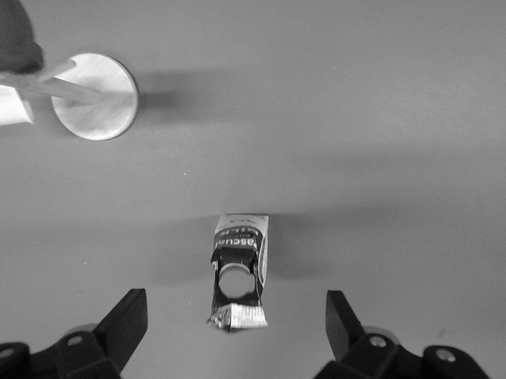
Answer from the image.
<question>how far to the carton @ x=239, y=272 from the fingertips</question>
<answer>Close to 0.141 m.</answer>
